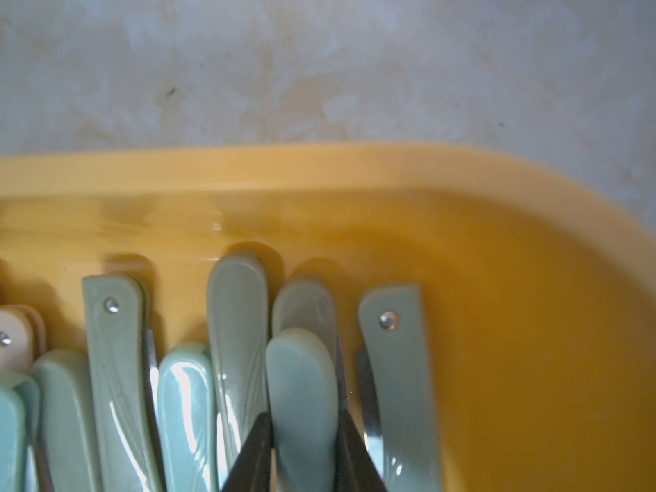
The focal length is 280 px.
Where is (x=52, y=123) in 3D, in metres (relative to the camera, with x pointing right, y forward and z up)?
(-0.108, 0.101, 0.045)

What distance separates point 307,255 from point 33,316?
0.360 feet

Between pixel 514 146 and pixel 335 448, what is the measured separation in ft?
0.352

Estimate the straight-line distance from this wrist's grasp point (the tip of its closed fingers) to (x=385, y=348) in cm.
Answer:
3.5

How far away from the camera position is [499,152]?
0.100 m

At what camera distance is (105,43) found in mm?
99

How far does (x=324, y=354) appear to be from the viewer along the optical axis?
8.3cm

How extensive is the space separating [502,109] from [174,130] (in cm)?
11.6

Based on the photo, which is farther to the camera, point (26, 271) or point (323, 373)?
point (26, 271)

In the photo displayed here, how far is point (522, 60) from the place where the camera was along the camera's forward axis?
0.324 feet

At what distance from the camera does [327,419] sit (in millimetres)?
79

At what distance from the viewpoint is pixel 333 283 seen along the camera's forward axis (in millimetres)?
103

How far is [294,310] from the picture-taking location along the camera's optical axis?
0.093 meters

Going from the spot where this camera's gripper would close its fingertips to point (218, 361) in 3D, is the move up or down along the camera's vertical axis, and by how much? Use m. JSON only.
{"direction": "up", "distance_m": 0.017}

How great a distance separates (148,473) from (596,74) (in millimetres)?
201

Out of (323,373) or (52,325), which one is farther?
(52,325)

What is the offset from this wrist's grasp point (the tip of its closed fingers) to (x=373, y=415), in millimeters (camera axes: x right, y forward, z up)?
(23, 4, -1)

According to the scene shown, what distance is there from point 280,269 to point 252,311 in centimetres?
1.8

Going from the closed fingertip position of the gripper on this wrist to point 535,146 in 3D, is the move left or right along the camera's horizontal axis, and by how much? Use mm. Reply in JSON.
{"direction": "right", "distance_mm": 76}

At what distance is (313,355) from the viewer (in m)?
0.081

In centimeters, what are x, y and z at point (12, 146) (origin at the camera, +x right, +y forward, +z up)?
(-12.6, 10.2, 3.7)

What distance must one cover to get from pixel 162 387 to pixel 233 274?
0.153 feet

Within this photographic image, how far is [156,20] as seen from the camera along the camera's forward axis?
0.325 ft

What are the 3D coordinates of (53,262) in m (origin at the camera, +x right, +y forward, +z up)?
(-0.110, 0.101, -0.006)
